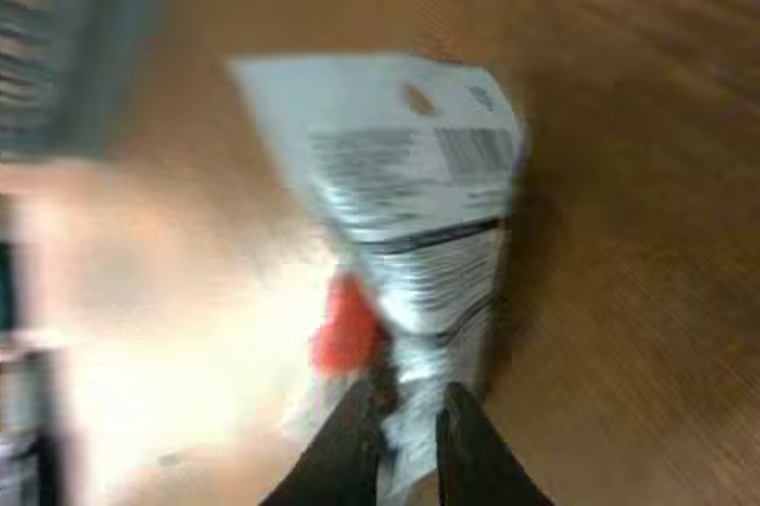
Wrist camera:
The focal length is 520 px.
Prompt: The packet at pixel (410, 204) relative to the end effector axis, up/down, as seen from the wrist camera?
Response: I'd say 2.6 cm up.

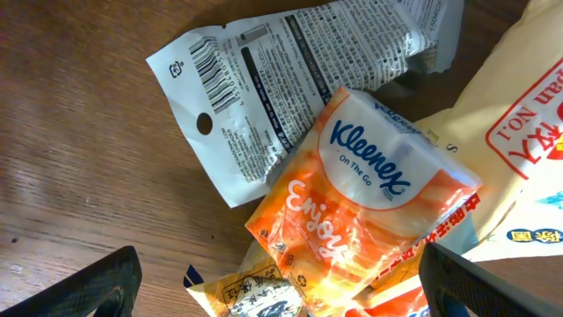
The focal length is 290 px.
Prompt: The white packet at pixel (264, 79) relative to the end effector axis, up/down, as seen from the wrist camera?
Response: I'd say 4.9 cm up.

